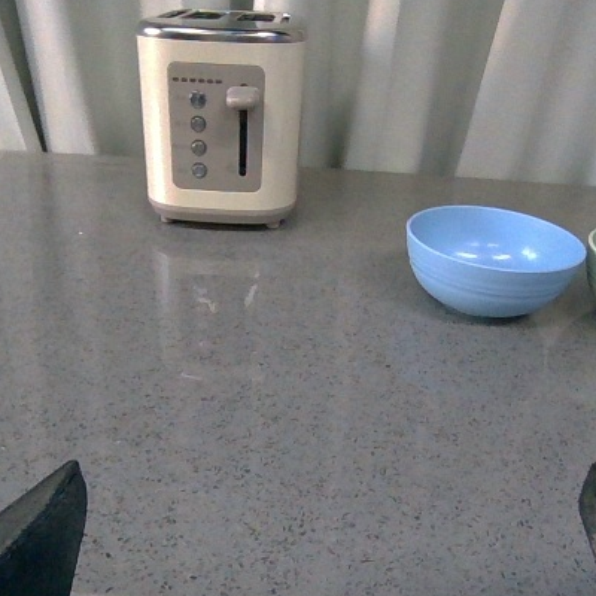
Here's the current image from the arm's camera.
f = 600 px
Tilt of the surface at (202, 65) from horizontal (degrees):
90
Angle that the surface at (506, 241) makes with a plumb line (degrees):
29
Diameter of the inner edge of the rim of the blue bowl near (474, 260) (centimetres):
12.6
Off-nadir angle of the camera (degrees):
64
